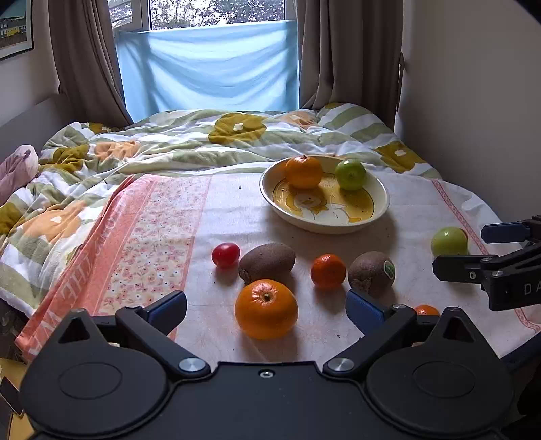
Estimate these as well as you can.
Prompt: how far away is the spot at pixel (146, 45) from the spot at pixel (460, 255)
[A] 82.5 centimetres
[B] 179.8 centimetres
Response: [B]

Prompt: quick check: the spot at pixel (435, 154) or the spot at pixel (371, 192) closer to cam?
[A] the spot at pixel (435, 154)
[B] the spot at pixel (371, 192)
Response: [B]

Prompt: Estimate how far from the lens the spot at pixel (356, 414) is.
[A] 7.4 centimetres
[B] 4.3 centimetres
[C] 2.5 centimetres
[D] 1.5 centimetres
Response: [B]

